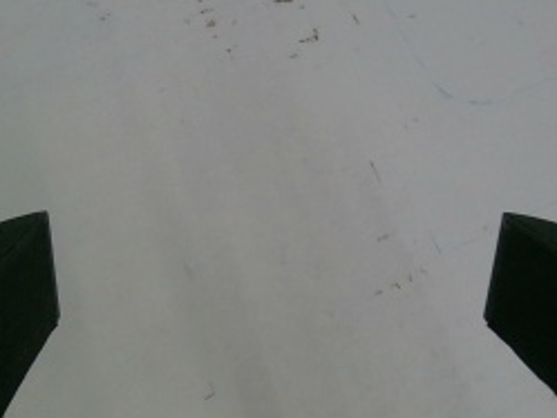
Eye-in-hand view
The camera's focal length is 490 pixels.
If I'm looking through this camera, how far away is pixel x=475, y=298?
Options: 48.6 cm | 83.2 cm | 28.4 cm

28.4 cm

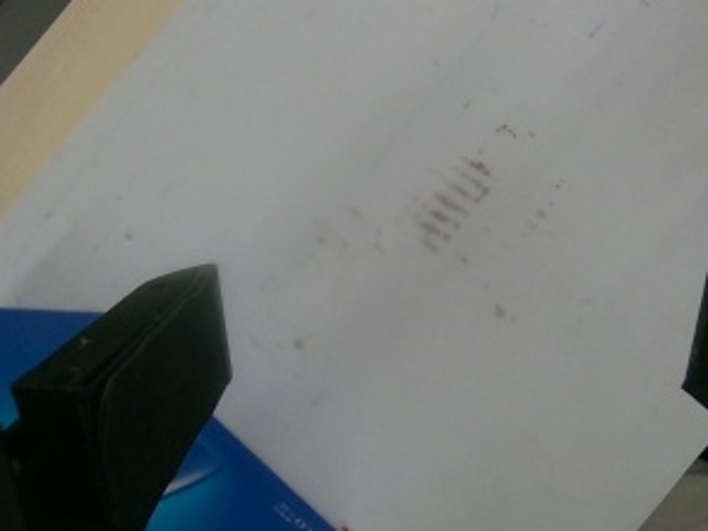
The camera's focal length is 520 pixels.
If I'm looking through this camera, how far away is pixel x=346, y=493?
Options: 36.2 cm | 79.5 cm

36.2 cm

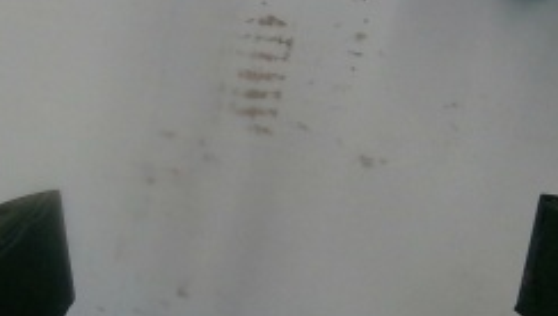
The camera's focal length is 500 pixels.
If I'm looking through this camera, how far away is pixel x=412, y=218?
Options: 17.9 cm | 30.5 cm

30.5 cm

